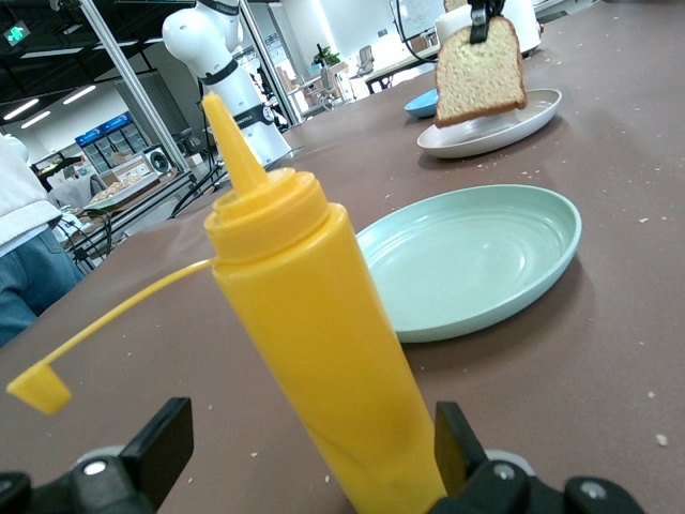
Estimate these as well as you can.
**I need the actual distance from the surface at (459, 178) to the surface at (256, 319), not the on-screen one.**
0.426m.

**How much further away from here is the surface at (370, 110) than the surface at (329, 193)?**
0.579m.

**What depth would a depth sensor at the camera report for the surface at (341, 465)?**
0.144m.

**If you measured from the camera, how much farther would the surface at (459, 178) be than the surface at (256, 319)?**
0.378m.

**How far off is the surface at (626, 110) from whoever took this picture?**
0.467m.

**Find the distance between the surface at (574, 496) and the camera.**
0.093m.

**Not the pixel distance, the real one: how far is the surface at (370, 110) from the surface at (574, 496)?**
1.250m.

